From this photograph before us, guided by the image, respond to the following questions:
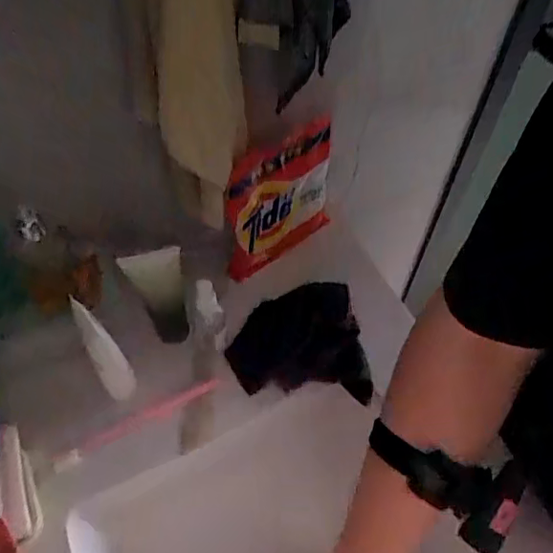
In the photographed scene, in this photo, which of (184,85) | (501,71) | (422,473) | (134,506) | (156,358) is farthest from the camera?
(501,71)

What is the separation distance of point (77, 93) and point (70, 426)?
37.8 cm

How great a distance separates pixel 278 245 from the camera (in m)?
0.708

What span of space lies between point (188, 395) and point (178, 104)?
1.025 ft

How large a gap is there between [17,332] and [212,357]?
222 millimetres

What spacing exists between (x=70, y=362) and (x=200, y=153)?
28.0cm

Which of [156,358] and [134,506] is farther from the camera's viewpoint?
[156,358]

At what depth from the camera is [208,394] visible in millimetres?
612

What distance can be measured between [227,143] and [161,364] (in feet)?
0.891

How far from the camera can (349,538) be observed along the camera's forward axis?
420mm

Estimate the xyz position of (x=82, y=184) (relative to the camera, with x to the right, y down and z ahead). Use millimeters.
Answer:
(-266, -127, 750)

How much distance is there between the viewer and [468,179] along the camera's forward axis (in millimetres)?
914

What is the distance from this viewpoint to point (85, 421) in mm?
636

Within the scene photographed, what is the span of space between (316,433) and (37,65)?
1.686 feet

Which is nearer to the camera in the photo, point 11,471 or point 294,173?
point 11,471

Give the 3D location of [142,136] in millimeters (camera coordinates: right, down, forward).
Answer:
(-154, -160, 624)

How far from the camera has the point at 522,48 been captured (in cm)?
73.7

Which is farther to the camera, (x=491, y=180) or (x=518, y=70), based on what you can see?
(x=491, y=180)

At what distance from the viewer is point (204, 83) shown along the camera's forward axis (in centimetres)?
51.2

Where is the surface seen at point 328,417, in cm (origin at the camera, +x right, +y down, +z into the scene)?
(5.8, 15.7, 60.8)

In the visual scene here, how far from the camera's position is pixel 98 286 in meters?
0.594

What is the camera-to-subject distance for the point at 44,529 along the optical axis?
517mm

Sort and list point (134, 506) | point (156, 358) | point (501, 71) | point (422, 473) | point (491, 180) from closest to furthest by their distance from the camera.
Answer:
point (422, 473)
point (134, 506)
point (156, 358)
point (501, 71)
point (491, 180)
